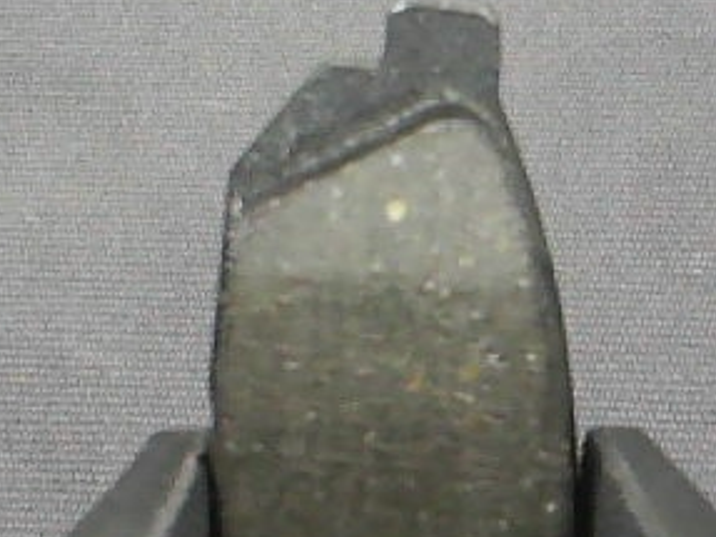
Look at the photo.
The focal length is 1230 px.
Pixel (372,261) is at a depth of 10.9 centimetres.
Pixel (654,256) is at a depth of 31.9 centimetres.
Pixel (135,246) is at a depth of 32.7 centimetres.
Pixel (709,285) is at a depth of 31.3 centimetres.
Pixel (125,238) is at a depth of 32.8 centimetres.
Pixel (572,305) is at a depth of 31.3 centimetres.
